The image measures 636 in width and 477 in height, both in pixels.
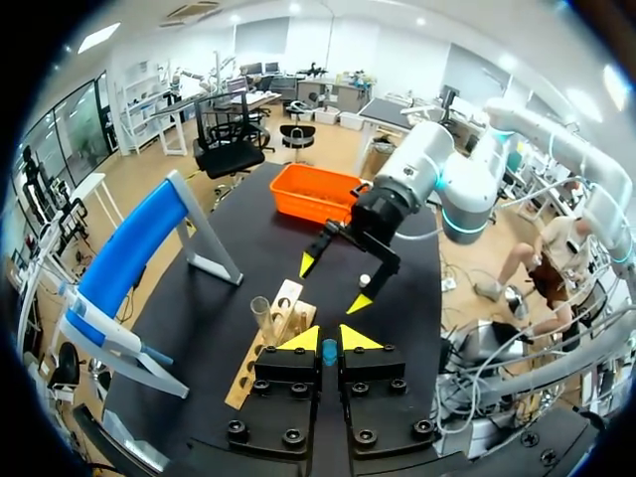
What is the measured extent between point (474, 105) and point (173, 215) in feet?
18.637

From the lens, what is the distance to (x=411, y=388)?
1.103ft

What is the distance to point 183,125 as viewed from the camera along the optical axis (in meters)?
3.117

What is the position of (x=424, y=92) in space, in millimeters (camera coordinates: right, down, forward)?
(2149, -3490, 3393)

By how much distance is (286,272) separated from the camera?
1.571 ft

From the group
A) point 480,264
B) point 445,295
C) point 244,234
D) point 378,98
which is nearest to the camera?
point 244,234

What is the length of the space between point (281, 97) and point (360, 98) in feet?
7.267

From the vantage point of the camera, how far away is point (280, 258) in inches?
19.72

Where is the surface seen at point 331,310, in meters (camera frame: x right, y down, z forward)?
(0.006, 0.131, 0.435)

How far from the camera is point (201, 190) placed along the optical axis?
5.952 feet

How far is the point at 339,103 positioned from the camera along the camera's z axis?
311.6 cm

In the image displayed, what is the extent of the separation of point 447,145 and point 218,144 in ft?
5.803

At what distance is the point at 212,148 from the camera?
1415 millimetres

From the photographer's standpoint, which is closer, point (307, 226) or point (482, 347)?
point (307, 226)

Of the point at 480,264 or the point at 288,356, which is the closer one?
the point at 288,356

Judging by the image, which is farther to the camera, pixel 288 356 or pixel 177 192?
pixel 177 192

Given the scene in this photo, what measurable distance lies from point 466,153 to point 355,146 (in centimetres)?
291.5

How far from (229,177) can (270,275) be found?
195.1 cm

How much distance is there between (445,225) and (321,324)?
1.055ft

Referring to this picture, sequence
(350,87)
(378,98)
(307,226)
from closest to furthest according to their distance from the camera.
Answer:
(307,226), (378,98), (350,87)

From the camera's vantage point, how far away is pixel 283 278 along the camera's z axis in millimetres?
469

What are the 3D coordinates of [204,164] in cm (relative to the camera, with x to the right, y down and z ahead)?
(-91.3, -62.0, 126.5)

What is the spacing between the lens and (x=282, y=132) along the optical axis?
5.390 ft
